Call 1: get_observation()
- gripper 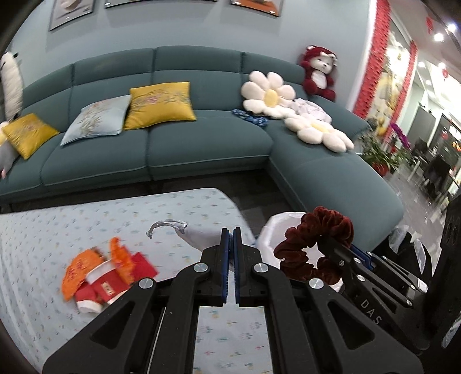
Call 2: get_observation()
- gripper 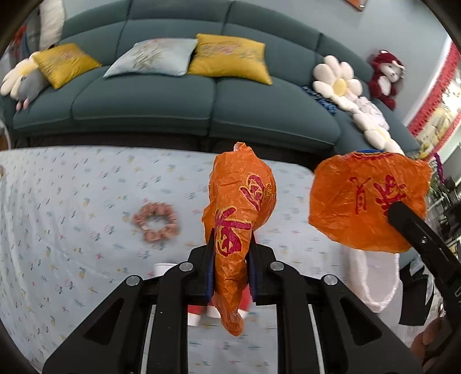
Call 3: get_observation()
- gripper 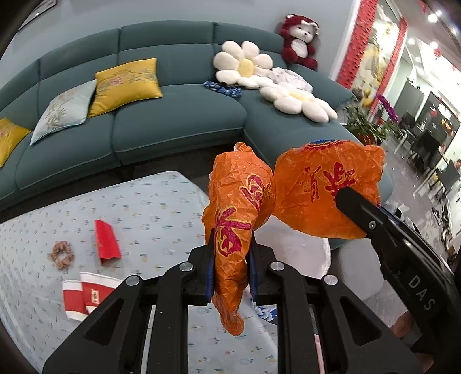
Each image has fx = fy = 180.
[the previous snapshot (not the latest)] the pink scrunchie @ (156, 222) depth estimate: 11.2 inches
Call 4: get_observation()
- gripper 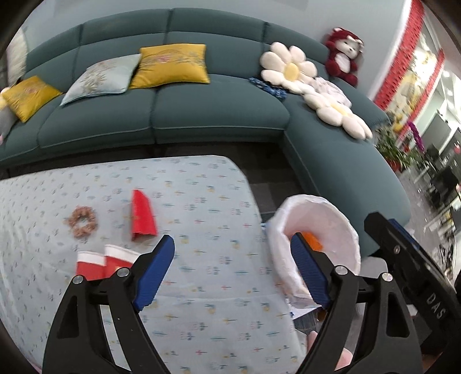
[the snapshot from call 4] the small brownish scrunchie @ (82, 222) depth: 11.0 inches
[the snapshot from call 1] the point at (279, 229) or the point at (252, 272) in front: the point at (252, 272)
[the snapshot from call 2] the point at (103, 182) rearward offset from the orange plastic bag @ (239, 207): 7.6 inches
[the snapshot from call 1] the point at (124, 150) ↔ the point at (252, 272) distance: 35.0 inches
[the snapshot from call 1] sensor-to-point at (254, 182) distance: 51.1 inches
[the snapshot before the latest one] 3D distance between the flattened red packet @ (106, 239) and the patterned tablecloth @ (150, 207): 5.3 inches
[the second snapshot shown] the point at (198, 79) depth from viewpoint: 28.0 inches
